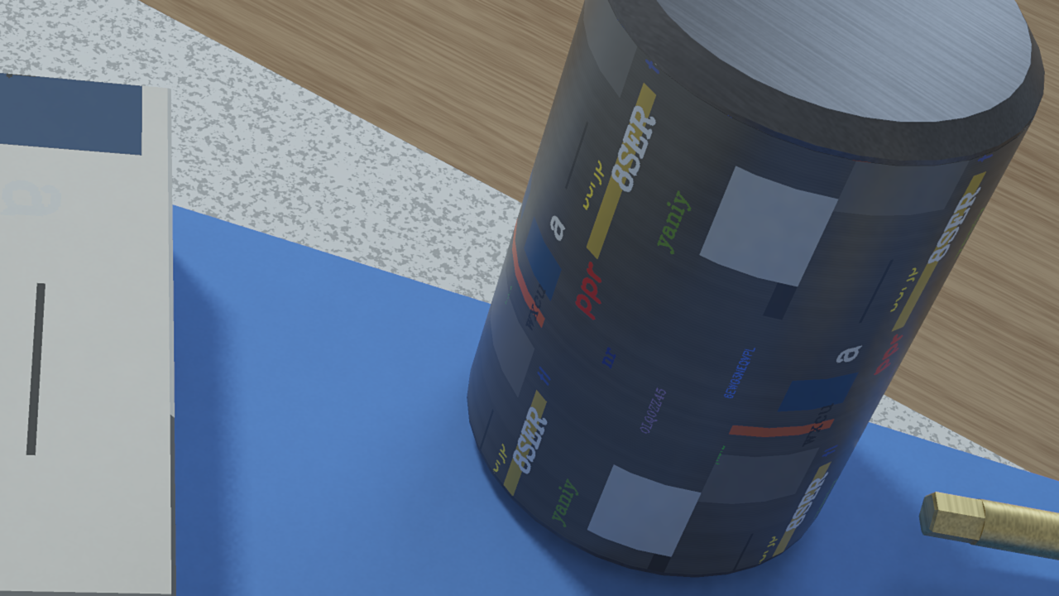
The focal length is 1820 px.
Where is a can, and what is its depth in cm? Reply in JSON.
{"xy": [735, 259], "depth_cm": 28.0}
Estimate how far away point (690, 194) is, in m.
0.277
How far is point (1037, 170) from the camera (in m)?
1.729
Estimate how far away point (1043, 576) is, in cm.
36.1
